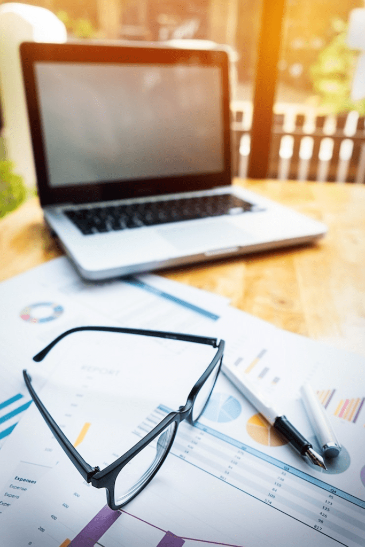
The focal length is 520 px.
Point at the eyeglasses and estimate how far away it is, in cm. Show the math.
Position in the image: (153, 443)
Edges: (87, 481), (211, 338)
Size in pixels = √((211 − 87)² + (481 − 338)²) = 189 px
Physical size ≈ 11.3 cm
Distance from the camera = focal length × physical size ÷ size in pixels = 520 × 11.3 ÷ 189 = 31.1 cm
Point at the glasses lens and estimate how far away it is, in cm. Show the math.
Position in the image: (141, 466)
Edges: (114, 501), (176, 425)
Size in pixels = √((176 − 114)² + (501 − 425)²) = 98 px
Physical size ≈ 5.9 cm
Distance from the camera = focal length × physical size ÷ size in pixels = 520 × 5.9 ÷ 98 = 31.3 cm
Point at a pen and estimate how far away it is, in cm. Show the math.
Position in the image: (275, 418)
Edges: (225, 367), (325, 469)
Size in pixels = √((325 − 225)² + (469 − 367)²) = 143 px
Physical size ≈ 9.3 cm
Distance from the camera = focal length × physical size ÷ size in pixels = 520 × 9.3 ÷ 143 = 33.8 cm
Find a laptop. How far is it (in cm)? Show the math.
Position in the image: (142, 158)
Edges: (20, 47), (246, 252)
Size in pixels = √((246 − 20)² + (252 − 47)²) = 305 px
Physical size ≈ 35.7 cm
Distance from the camera = focal length × physical size ÷ size in pixels = 520 × 35.7 ÷ 305 = 60.9 cm
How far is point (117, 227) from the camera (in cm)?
55.8
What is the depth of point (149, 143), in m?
0.65
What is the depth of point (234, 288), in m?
0.51
